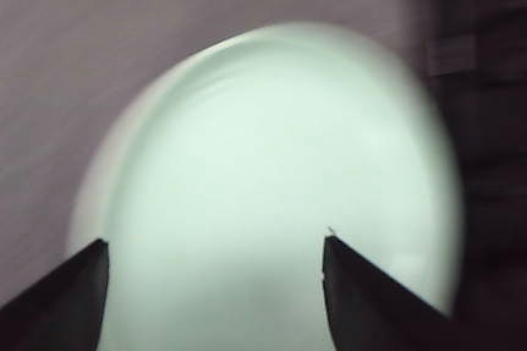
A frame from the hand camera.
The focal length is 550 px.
The green plate at [285, 213], left or right of the fingertips, and how much (cm)?
3.6 centimeters right

camera to the green plate at [285, 213] distance pls
Report lengths in cm.
Around 28.8 centimeters

